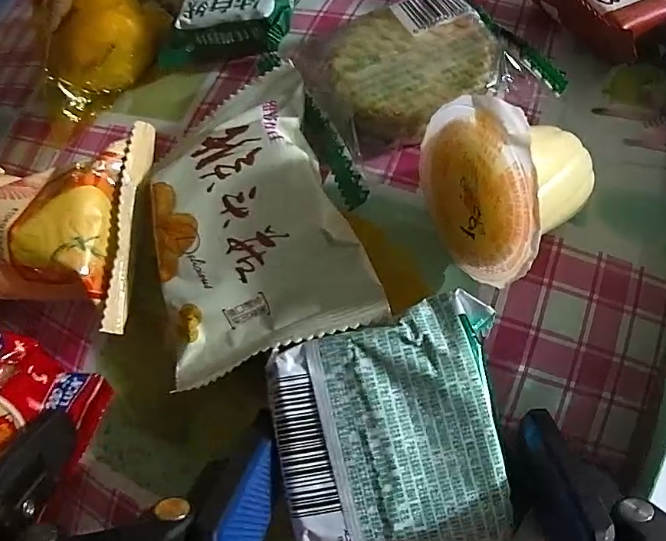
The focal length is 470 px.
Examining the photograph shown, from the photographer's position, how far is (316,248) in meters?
0.116

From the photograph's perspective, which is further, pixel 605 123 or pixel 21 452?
pixel 605 123

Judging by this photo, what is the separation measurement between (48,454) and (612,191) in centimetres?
17.6

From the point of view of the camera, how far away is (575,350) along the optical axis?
118mm

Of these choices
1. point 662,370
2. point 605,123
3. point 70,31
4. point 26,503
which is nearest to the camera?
point 26,503

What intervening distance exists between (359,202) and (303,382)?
0.196 feet

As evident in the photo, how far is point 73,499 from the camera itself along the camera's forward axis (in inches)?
5.29

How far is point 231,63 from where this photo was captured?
0.182m

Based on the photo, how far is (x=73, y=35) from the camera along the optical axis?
174mm

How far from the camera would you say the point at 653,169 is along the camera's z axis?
12.8 centimetres

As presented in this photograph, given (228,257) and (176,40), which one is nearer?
(228,257)

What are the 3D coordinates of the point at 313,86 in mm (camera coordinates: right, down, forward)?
(-8, -61, 149)

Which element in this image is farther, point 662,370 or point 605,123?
point 605,123

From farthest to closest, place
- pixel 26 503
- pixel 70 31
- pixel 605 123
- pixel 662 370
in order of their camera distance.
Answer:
pixel 70 31 → pixel 605 123 → pixel 662 370 → pixel 26 503

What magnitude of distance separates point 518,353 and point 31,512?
0.420 feet

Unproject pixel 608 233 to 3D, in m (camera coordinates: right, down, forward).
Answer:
(0.083, -0.012, 0.126)

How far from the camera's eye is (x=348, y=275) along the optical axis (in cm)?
11.1

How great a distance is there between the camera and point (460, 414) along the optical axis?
0.302 feet

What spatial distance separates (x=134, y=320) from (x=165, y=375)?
2.2cm

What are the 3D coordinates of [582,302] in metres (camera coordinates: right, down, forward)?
(0.071, 0.009, 0.122)

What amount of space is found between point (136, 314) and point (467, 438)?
0.110 meters

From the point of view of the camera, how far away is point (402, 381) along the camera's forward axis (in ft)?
0.319

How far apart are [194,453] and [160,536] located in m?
0.069
